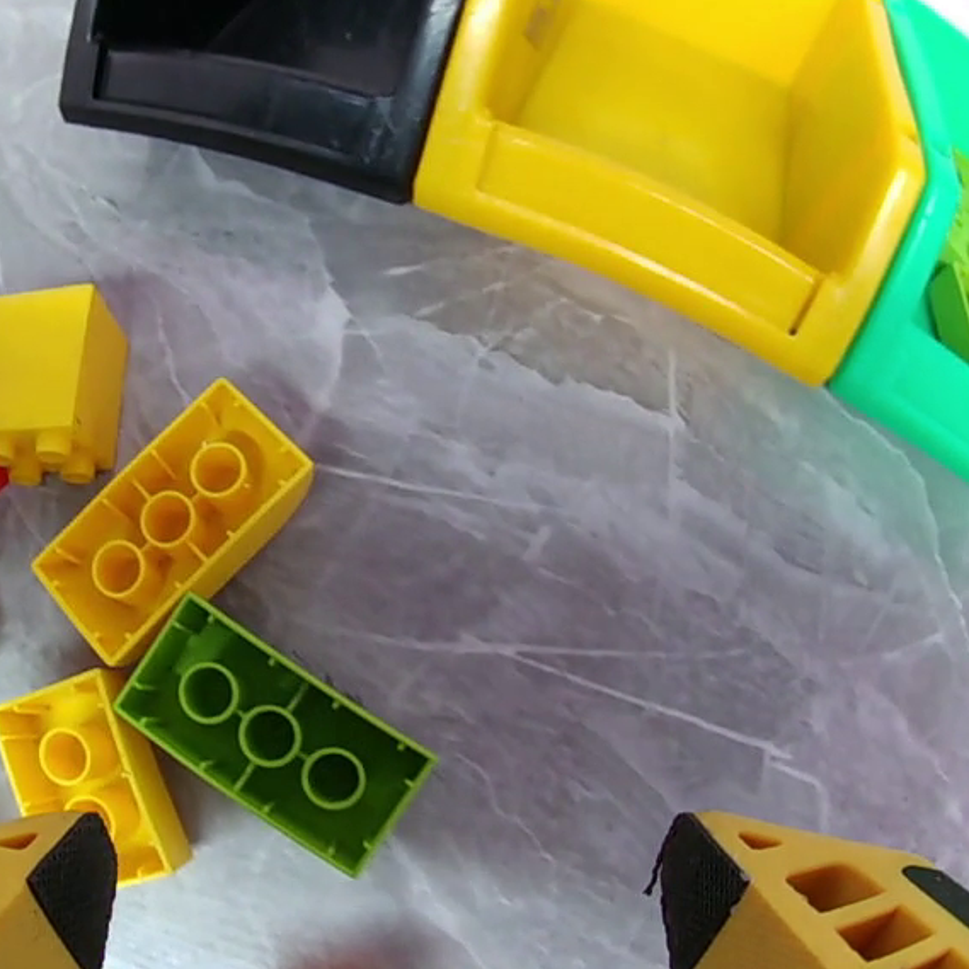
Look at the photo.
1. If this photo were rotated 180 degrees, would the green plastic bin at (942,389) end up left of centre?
Yes
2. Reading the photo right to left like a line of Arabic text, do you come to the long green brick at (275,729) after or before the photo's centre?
After
